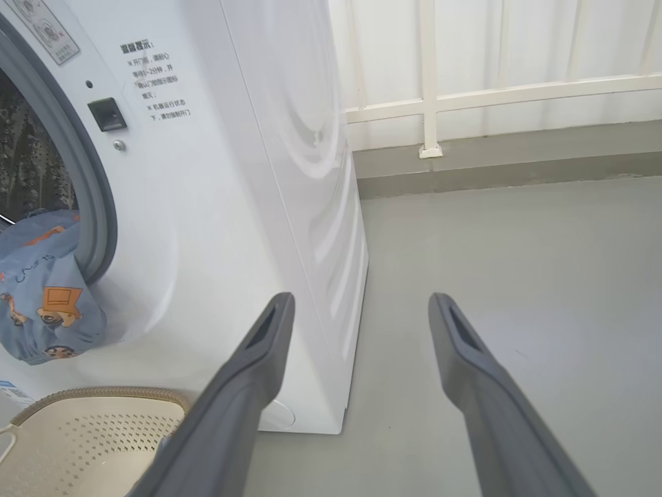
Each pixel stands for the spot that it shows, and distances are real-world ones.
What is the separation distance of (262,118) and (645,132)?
117.2 centimetres

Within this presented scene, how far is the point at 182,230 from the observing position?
0.948 feet

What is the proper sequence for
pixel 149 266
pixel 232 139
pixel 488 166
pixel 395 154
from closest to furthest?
pixel 232 139 → pixel 149 266 → pixel 488 166 → pixel 395 154

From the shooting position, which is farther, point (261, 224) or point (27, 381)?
point (27, 381)

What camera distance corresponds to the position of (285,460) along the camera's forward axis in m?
0.476

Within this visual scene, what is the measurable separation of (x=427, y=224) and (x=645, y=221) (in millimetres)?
482

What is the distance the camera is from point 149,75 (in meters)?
0.218

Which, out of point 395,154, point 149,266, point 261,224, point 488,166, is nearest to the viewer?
point 261,224

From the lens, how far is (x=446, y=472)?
415mm

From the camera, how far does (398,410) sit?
1.628 feet

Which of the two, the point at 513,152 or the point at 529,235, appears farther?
the point at 513,152

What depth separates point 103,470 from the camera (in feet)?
1.694

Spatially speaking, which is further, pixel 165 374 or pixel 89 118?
pixel 165 374

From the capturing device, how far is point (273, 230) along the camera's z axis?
295mm

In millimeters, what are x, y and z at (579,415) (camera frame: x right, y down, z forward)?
(330, 222, 428)

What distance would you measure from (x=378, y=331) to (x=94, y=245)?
1.493 feet

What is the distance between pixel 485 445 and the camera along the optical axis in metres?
0.069

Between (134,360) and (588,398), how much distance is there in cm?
59.8

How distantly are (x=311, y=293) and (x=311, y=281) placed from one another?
13 mm

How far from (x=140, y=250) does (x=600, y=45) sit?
116.3 cm

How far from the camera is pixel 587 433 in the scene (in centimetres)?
40.8

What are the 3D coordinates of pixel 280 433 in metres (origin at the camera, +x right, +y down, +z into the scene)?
(-0.074, 0.274, 0.506)

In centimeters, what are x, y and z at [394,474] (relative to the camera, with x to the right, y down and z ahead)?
(8.1, 28.8, 42.8)
